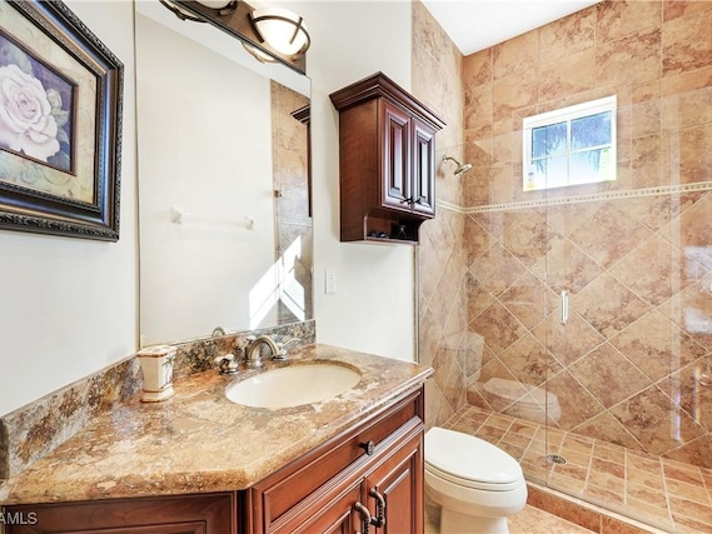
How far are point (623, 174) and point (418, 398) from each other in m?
2.14

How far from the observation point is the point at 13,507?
52 cm

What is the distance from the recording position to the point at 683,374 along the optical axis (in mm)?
1982

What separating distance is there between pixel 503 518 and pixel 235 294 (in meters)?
1.50

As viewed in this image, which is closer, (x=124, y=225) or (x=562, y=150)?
(x=124, y=225)

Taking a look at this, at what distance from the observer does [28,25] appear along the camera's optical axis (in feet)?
1.89

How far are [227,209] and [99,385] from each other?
66cm

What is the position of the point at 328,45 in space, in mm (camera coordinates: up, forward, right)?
(1031, 1535, -130)

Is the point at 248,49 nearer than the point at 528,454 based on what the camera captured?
Yes

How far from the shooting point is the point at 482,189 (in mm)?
2605

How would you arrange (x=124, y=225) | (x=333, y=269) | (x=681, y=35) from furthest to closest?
1. (x=681, y=35)
2. (x=333, y=269)
3. (x=124, y=225)

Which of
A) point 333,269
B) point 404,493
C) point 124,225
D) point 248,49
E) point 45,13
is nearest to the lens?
point 45,13

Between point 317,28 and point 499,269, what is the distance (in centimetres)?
200

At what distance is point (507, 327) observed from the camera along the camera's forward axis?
8.27 feet

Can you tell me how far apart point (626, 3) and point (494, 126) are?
992 millimetres

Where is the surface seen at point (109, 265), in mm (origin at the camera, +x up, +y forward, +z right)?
(2, 808, -611)

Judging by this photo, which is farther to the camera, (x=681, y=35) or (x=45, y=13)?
(x=681, y=35)

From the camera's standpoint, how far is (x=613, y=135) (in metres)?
2.23

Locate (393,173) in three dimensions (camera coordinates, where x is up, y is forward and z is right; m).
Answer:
(0.43, 1.52, 0.17)

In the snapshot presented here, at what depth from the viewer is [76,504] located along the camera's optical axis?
0.53 meters

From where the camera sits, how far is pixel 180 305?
104cm

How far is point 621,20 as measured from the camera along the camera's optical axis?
217 centimetres

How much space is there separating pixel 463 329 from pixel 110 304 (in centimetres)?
239
